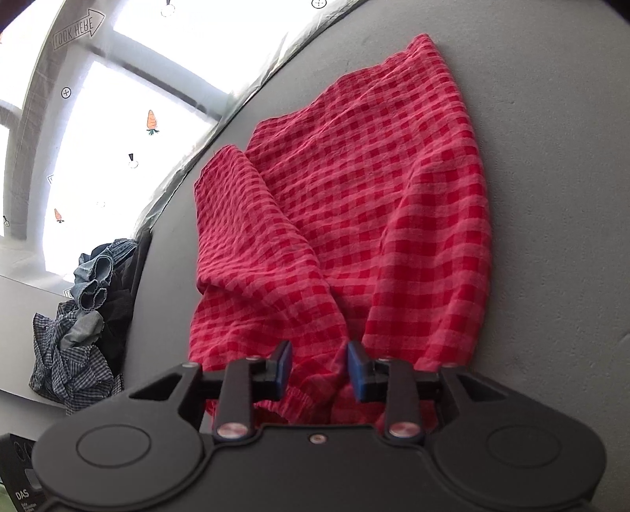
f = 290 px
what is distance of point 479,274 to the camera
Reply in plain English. The distance from the camera to point 479,274 is 12.8 centimeters.
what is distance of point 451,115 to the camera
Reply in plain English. The distance from the camera to point 451,115 is 17.0 centimeters.
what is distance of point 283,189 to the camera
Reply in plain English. The distance from the camera to point 283,189 is 30.1 centimeters.
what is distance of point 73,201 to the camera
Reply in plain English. The distance from the camera to point 73,201 is 62.0 centimeters.
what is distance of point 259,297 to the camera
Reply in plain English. The distance from the camera to point 259,297 is 18.6 centimeters.
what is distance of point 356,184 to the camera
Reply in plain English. The distance from the camera to point 356,184 is 23.1 centimeters.
